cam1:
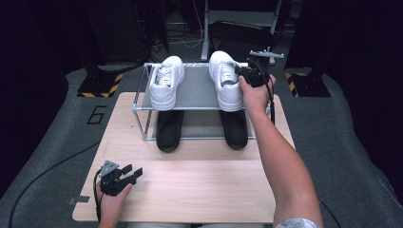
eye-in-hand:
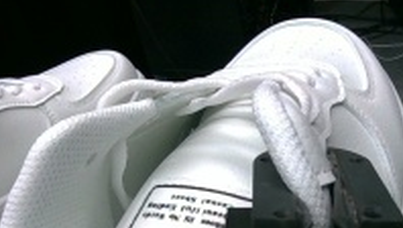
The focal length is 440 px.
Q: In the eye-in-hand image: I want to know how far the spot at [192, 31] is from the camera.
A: 1.81 meters
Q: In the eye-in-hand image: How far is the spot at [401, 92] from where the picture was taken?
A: 1.60 meters
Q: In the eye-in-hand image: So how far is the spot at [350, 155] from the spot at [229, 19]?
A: 1.82 meters
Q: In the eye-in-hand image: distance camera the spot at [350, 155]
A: 0.10 meters
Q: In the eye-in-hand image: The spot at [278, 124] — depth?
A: 0.10 meters
